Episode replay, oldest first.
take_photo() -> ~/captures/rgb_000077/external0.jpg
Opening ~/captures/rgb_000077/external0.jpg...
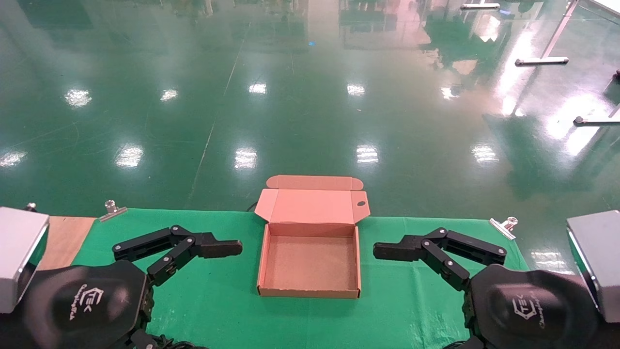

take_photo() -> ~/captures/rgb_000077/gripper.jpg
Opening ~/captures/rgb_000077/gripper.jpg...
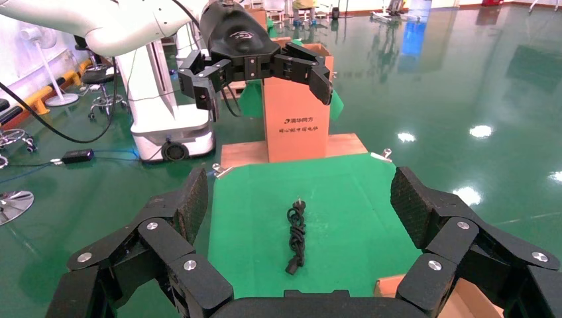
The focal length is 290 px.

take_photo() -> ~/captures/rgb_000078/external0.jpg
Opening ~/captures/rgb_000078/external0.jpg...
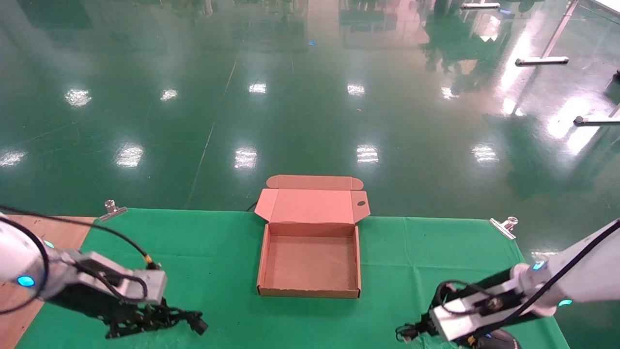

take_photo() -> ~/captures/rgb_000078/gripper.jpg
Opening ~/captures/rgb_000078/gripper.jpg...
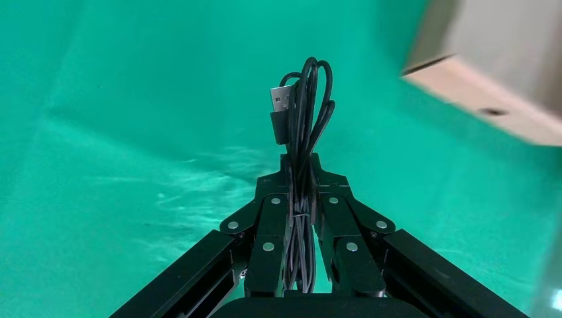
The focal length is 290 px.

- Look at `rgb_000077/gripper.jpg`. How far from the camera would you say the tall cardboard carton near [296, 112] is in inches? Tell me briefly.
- Somewhere near 34.5 inches.
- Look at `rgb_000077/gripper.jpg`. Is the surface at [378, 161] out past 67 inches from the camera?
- No
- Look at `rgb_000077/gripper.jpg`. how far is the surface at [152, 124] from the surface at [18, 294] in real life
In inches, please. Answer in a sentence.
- That's roughly 22.1 inches.
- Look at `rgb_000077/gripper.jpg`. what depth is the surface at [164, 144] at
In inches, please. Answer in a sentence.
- The depth is 39.2 inches.
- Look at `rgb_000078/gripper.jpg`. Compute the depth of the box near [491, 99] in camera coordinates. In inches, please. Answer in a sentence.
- It's 9.4 inches away.
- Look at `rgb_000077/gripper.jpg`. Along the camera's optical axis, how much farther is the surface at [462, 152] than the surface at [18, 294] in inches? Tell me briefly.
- About 15.6 inches further away.
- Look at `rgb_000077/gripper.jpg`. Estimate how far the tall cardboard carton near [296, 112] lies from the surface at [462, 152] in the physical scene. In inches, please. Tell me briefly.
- 24.2 inches
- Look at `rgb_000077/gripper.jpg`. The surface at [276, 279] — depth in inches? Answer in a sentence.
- The surface at [276, 279] sits about 23.9 inches away.
